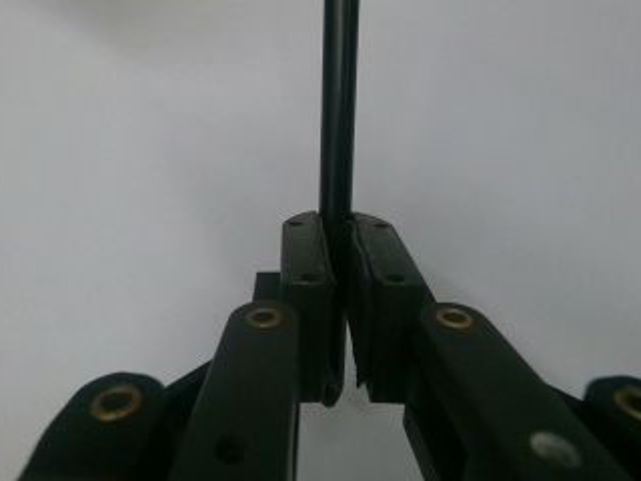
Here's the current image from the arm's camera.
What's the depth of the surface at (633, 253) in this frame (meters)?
0.143 meters
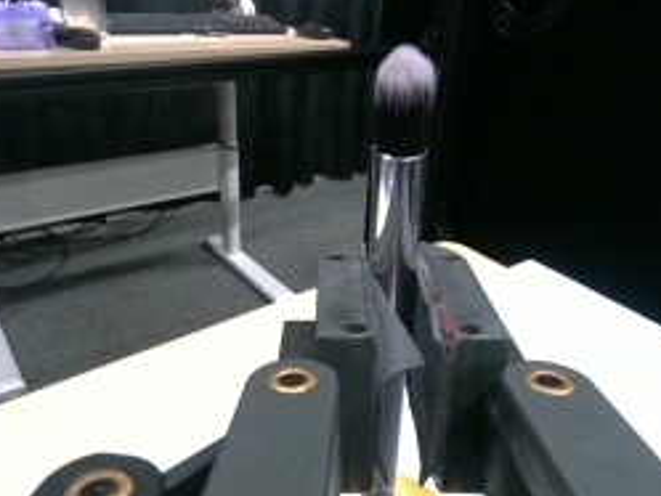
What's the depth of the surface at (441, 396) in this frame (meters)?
0.079 meters
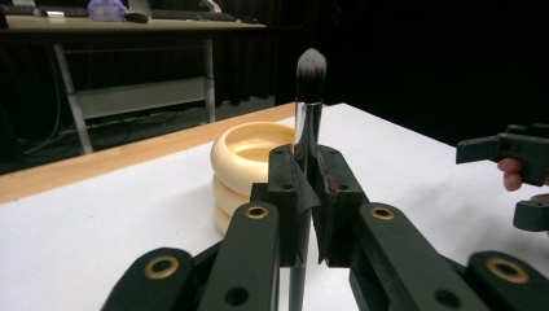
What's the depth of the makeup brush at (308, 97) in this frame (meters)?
0.087 meters
